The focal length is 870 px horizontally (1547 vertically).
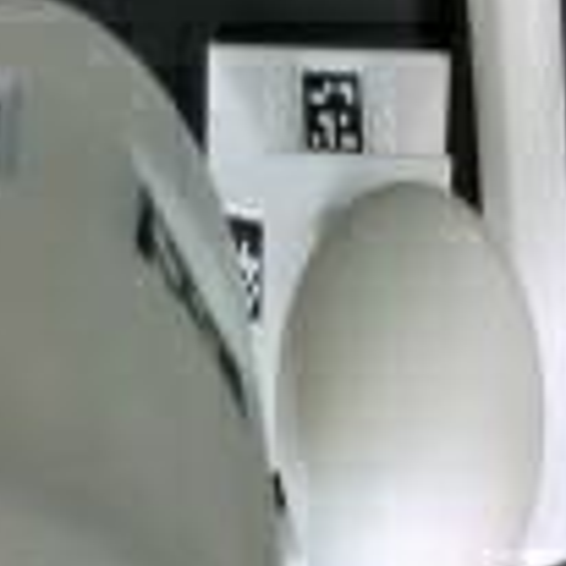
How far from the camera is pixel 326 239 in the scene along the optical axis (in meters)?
0.205

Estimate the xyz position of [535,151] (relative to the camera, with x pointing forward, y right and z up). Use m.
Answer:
(0.296, 0.084, 0.025)

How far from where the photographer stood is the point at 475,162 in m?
0.326

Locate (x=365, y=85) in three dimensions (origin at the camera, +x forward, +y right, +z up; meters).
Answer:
(0.305, 0.029, 0.039)

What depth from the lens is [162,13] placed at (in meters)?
0.307

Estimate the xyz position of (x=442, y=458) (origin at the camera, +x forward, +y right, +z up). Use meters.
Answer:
(0.186, 0.034, -0.021)

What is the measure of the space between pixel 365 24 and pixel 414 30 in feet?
0.059

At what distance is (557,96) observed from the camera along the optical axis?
29.4 centimetres

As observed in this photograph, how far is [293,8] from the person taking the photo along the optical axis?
1.024ft

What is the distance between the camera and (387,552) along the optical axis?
0.187 metres

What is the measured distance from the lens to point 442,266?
0.634ft

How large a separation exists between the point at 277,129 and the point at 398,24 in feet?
0.171

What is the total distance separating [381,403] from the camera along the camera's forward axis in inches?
7.38

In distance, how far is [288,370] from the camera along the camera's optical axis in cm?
20.2

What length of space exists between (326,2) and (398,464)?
0.150 metres
